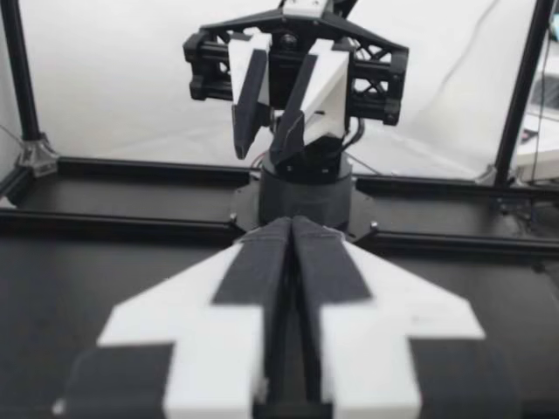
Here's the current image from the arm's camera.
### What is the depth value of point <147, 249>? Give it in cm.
66.7 cm

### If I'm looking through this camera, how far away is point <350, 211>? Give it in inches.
28.2 in

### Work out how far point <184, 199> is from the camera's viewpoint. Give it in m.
0.748 m

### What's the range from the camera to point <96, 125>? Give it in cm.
82.0 cm

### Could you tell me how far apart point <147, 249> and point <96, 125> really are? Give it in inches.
10.1 in

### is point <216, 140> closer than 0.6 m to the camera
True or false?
false

